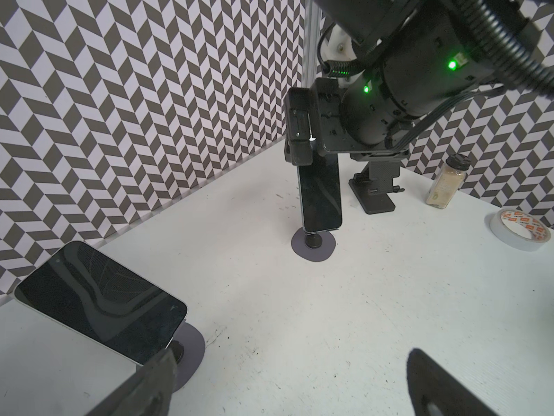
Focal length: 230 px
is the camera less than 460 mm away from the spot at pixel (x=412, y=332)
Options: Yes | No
Yes
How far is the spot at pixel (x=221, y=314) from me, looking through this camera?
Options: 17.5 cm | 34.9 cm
34.9 cm
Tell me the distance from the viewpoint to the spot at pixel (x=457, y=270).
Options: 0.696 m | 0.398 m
0.398 m
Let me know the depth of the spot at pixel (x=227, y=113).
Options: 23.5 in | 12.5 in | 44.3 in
23.5 in
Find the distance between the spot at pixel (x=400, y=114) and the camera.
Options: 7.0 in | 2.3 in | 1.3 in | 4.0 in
7.0 in
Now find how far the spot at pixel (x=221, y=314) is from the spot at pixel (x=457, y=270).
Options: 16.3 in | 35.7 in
16.3 in
